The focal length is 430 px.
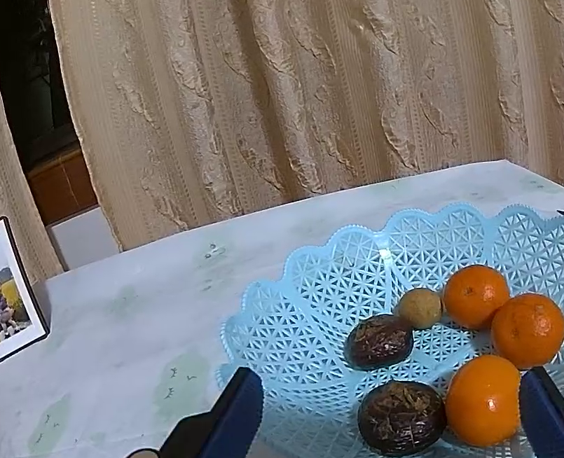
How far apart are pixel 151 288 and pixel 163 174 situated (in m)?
0.331

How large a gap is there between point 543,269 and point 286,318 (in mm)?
160

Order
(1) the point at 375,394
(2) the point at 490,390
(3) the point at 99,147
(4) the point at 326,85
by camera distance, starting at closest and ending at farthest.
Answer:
(2) the point at 490,390, (1) the point at 375,394, (3) the point at 99,147, (4) the point at 326,85

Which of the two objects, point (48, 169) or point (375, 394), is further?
point (48, 169)

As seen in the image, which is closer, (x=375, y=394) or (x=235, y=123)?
(x=375, y=394)

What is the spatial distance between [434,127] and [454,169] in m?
0.291

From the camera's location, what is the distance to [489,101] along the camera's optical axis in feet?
2.277

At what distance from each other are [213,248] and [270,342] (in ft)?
0.879

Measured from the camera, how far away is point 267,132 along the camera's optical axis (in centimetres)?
75.2

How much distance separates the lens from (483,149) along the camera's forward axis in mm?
745

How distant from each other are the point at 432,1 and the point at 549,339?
0.695 m

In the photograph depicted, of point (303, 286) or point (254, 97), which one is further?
point (254, 97)

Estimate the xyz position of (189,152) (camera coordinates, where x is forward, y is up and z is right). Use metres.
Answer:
(0.672, 0.121, -0.150)

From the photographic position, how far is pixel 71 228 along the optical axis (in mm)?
818

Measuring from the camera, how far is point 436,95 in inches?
28.85

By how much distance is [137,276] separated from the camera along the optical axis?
491mm

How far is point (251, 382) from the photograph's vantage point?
10.9cm

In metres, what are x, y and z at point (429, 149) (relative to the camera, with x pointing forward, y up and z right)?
(0.768, 0.153, 0.271)

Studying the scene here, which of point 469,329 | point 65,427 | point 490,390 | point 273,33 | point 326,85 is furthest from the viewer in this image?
point 326,85

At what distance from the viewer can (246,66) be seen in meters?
0.712

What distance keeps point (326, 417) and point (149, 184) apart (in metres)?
0.628

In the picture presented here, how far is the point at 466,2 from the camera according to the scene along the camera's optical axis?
640mm

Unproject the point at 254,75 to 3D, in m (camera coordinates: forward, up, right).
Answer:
(0.717, 0.265, -0.057)
